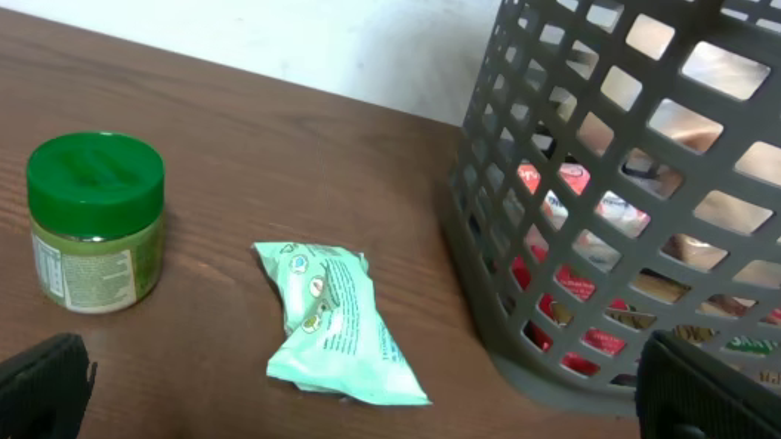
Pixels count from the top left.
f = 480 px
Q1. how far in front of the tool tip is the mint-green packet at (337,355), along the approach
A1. 109 mm

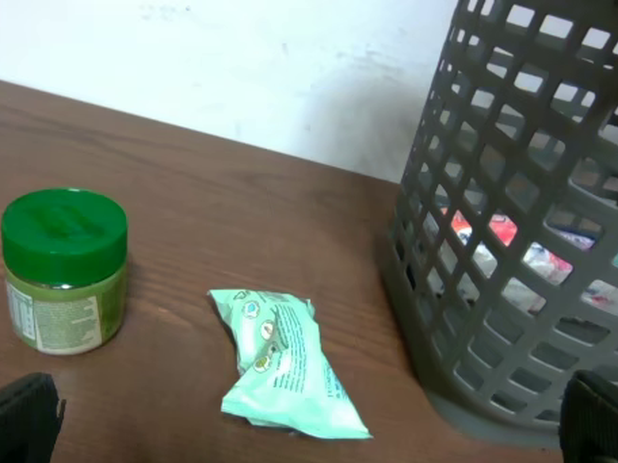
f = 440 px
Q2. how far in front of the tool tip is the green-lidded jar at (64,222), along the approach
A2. 153 mm

